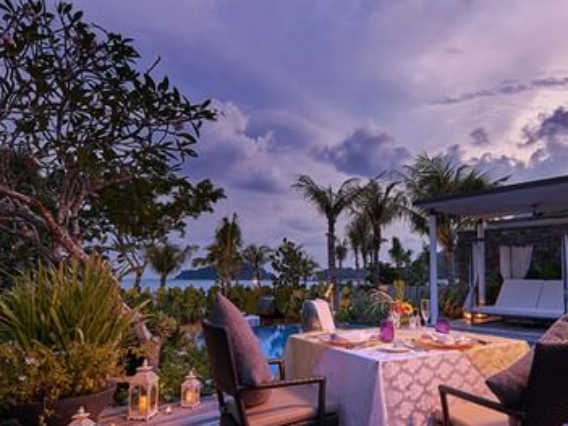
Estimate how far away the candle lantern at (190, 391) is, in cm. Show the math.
Edge pixels: (191, 370), (190, 408)
Physical span ≈ 35.6 cm
Apparent span = sqrt((191 - 190)^2 + (408 - 370)^2) = 38 px
Focal length ≈ 400 px
Depth = focal length * physical span / apparent span = 400 * 35.6 / 38 = 374.7 cm
